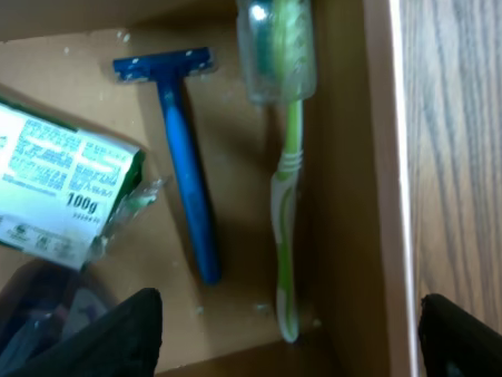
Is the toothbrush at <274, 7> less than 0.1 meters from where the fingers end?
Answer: yes
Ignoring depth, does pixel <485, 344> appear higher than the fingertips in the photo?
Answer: no
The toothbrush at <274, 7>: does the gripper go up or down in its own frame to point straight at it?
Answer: up
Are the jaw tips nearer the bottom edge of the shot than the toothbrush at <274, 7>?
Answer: yes
